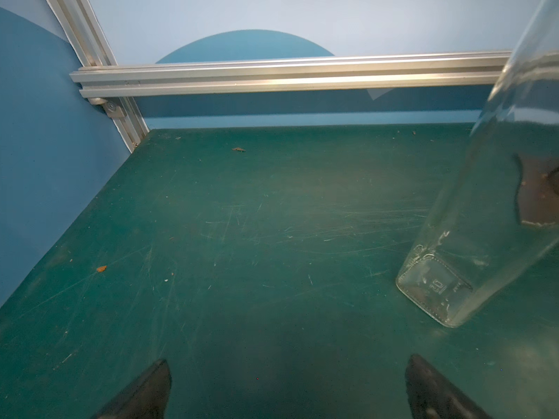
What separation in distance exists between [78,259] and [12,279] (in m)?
0.089

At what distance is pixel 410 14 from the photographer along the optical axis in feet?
1.057

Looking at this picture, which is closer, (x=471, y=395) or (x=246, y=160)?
(x=471, y=395)

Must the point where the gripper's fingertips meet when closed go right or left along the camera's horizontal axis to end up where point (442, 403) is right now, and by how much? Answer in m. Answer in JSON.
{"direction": "right", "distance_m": 0.045}

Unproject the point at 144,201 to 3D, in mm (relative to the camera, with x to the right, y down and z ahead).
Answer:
(-161, -8, 288)

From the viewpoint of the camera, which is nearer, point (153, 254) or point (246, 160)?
point (153, 254)

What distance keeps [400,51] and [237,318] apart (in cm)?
39.3

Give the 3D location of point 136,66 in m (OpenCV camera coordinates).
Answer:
(-0.197, -0.183, 0.346)

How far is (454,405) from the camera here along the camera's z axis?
6.2 centimetres

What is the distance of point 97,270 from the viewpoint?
0.223 metres

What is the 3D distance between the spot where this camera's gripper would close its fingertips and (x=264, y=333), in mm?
87

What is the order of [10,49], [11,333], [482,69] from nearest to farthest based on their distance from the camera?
1. [11,333]
2. [10,49]
3. [482,69]

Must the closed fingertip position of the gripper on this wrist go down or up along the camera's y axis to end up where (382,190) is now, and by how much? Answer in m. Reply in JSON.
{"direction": "up", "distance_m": 0.077}

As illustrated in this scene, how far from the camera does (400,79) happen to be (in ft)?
1.022

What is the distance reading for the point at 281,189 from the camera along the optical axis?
0.286 meters

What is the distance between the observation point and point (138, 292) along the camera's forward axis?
20.4cm

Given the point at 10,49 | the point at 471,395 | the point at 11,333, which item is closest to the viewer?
the point at 471,395

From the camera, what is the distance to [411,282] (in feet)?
0.609

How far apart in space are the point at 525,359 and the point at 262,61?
0.384 meters

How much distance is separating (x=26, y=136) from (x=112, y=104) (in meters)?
0.125

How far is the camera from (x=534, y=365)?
0.144m

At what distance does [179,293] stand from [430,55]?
0.392m

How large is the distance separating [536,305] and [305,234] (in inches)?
7.49

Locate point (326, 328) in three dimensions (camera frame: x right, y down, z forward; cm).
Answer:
(3.6, 8.5, 17.1)

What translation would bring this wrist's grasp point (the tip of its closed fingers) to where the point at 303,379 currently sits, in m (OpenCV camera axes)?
(0.013, 0.049, 0.058)

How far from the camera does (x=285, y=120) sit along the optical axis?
0.394m

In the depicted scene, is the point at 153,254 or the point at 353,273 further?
the point at 153,254
